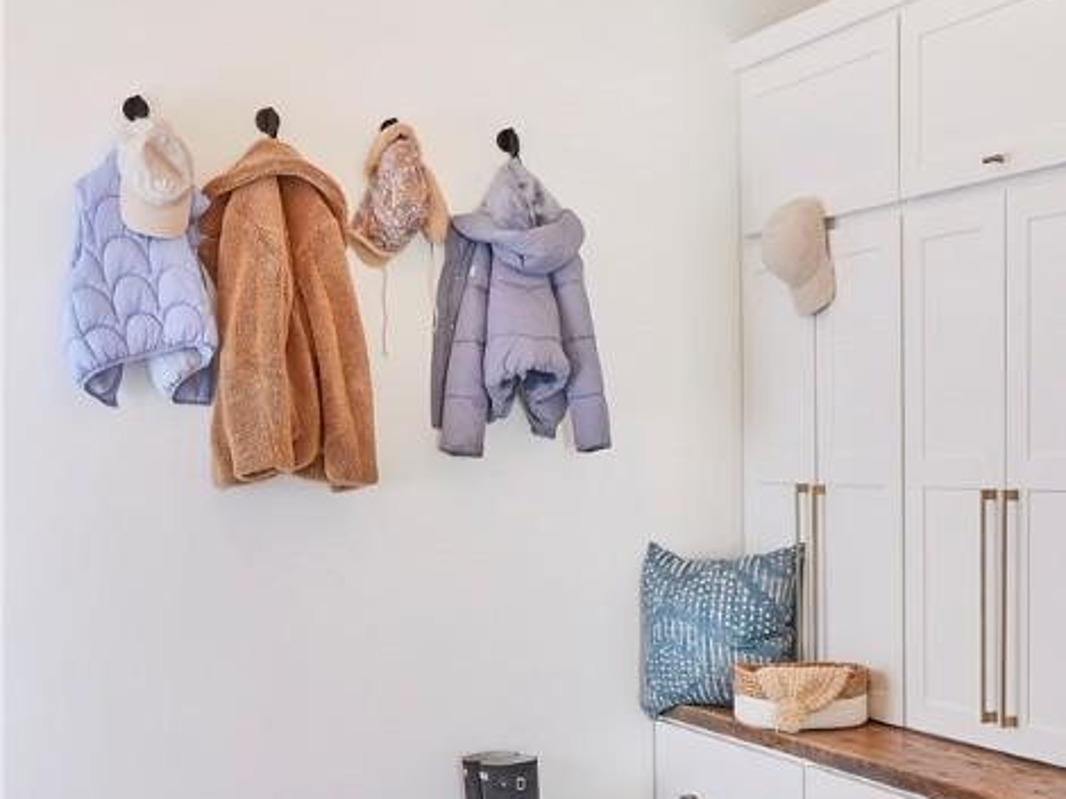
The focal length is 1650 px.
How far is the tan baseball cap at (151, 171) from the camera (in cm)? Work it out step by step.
Edge pixels: (151, 118), (161, 239)
True size ≈ 26.4 cm
Size in pixels = √((161 − 151)² + (239 − 118)²) = 121 px
Distance = focal length × true size / size in pixels = 1650 × 26.4 / 121 = 360.0 cm
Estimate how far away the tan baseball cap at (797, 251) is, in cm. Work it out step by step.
Edge pixels: (799, 198), (809, 318)
True size ≈ 29.8 cm
Size in pixels = √((809 − 799)² + (318 − 198)²) = 120 px
Distance = focal length × true size / size in pixels = 1650 × 29.8 / 120 = 409.8 cm
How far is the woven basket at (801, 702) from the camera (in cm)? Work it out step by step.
Edge pixels: (732, 700), (870, 697)
True size ≈ 31.8 cm
Size in pixels = √((870 − 732)² + (700 − 697)²) = 138 px
Distance = focal length × true size / size in pixels = 1650 × 31.8 / 138 = 380.2 cm
